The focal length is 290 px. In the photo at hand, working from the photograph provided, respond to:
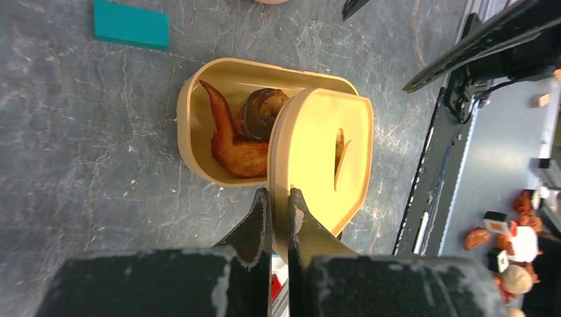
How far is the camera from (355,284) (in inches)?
1.23

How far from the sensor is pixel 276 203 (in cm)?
11.9

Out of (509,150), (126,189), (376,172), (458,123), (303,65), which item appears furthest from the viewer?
(509,150)

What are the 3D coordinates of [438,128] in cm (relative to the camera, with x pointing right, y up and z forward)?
(26.0, 5.2, 48.1)

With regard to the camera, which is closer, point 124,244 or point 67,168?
point 67,168

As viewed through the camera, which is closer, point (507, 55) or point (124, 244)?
point (124, 244)

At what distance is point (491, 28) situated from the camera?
126 millimetres

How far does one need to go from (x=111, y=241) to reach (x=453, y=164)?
52.3 cm

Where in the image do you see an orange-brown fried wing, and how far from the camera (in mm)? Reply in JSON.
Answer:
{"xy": [231, 142], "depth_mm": 249}

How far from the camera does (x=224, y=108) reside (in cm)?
23.7

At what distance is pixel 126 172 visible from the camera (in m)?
0.224

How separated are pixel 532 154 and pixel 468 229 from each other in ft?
1.253

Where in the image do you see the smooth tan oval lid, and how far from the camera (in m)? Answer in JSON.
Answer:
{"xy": [324, 152], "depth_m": 0.187}

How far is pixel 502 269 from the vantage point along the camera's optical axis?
23.08 inches

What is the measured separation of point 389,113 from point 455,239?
11.47 inches

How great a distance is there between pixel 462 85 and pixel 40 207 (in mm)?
596

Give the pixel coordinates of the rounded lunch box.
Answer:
(188, 112)

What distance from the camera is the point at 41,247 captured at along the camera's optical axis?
0.196 metres

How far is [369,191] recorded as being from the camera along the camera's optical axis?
0.387 meters

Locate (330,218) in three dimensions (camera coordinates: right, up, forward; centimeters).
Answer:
(3.3, -4.3, 20.9)
